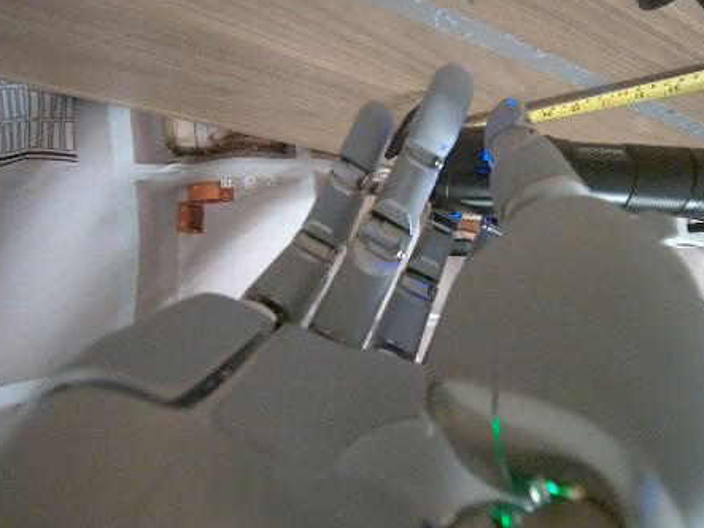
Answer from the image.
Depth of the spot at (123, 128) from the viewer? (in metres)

around 0.438m

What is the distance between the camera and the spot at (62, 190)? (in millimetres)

around 422mm

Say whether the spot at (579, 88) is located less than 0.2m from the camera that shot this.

no

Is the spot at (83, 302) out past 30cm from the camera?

yes

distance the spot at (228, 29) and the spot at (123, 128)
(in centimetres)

around 21.6cm

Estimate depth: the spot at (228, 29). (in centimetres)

around 28.6cm

